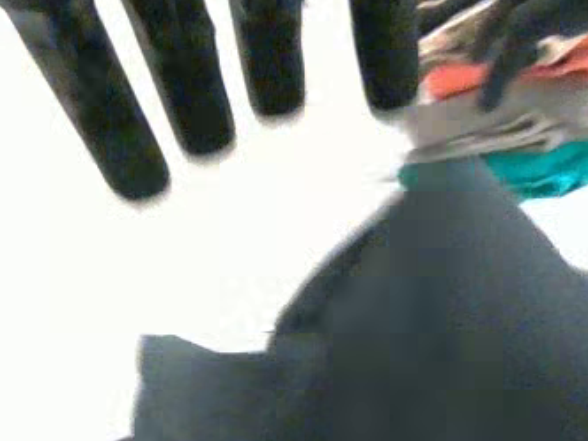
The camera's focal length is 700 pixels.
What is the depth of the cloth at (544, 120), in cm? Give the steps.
Actual span ≈ 5.2 cm
Edge pixels: (541, 82), (547, 149)
Span in pixels = √((547 - 541)² + (149 - 82)²) = 67 px
Depth = focal length · actual span / span in pixels = 700 · 5.2 / 67 = 54.3 cm
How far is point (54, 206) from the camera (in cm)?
66.0
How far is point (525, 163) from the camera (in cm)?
57.2
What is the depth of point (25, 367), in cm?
63.5
